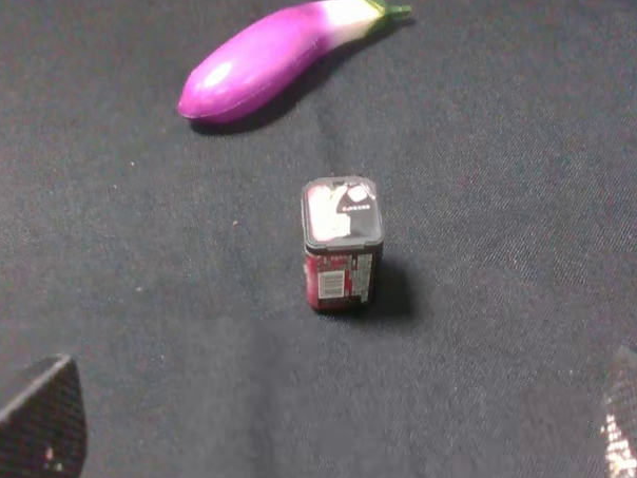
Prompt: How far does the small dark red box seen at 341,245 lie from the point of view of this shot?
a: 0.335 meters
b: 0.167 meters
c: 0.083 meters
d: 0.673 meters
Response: a

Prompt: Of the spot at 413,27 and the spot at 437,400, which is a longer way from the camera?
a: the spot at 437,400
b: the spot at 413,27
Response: b

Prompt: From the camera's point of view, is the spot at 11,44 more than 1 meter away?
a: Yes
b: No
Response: b

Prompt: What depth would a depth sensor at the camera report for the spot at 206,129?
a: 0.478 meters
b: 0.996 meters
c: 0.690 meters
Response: a

